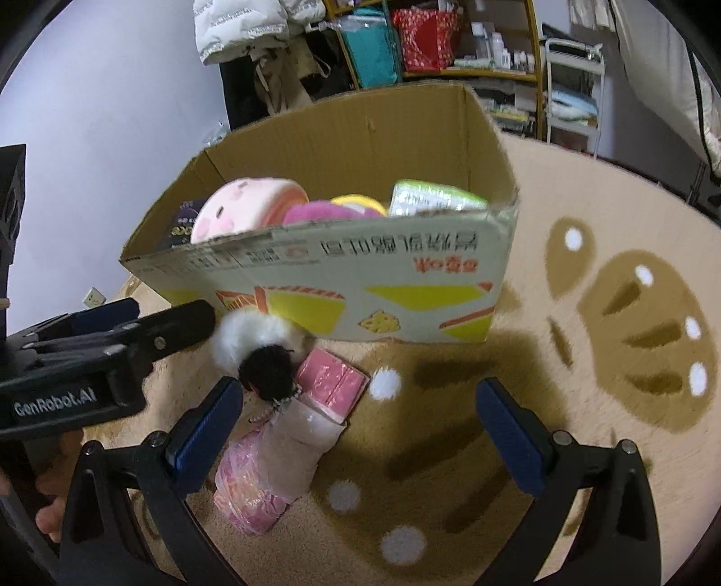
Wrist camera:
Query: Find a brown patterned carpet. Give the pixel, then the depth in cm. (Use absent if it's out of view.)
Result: (586, 361), 12.8 centimeters
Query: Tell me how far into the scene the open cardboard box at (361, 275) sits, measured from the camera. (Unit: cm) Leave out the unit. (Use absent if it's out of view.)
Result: 11.6
